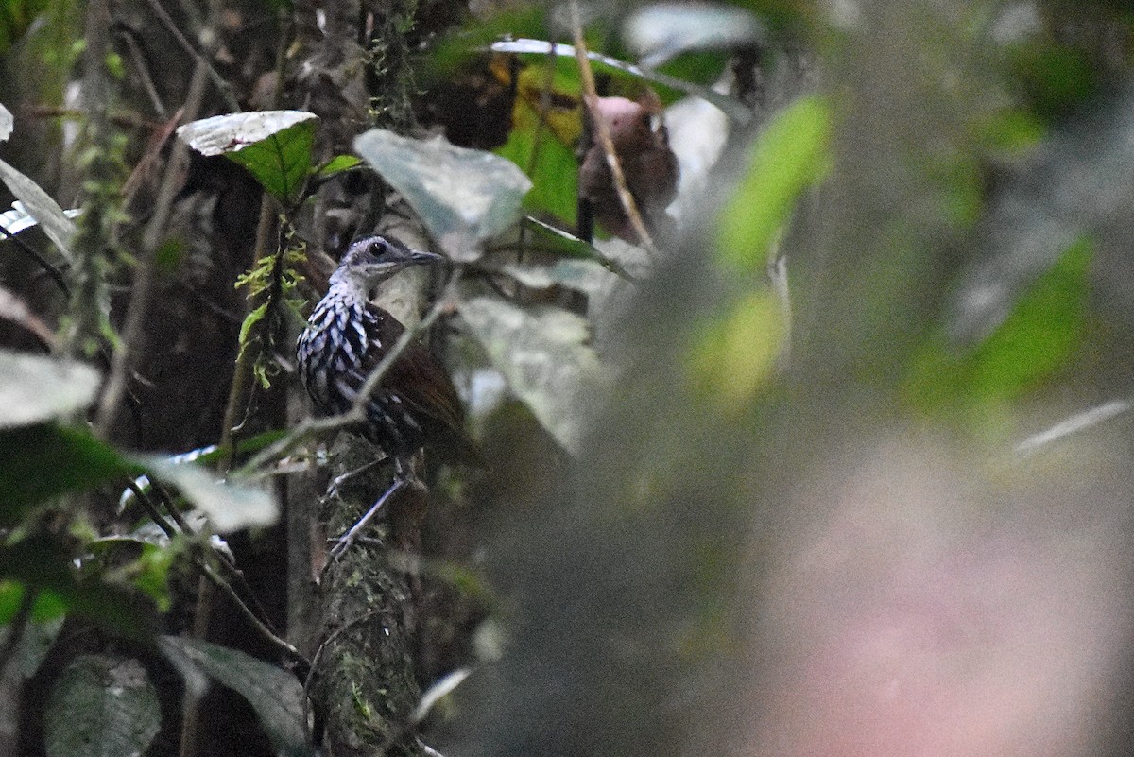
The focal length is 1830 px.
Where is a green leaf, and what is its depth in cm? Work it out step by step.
Position in the image: (1010, 345)
Edge pixels: (922, 408), (1088, 285)
Span in the image = sqrt((1088 - 922)^2 + (408 - 285)^2) = 207 px
Actual span: about 5.7 cm
Distance = focal length * actual span / span in the image = 1830 * 5.7 / 207 = 50.4 cm
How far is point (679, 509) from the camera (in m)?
0.522
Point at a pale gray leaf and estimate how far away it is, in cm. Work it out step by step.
Position in the image: (448, 186)
Edge pixels: (357, 138), (514, 222)
Span in the image = sqrt((514 - 357)^2 + (222 - 138)^2) = 178 px
Actual span: about 6.5 cm
Distance = focal length * actual span / span in the image = 1830 * 6.5 / 178 = 66.8 cm
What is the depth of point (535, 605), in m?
0.541
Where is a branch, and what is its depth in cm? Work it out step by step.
Position in the image: (148, 263)
Edge pixels: (104, 437), (199, 66)
Span in the image = sqrt((199 - 104)^2 + (437 - 66)^2) = 383 px
Actual span: about 14.2 cm
Distance = focal length * actual span / span in the image = 1830 * 14.2 / 383 = 67.8 cm
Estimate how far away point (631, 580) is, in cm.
52.7
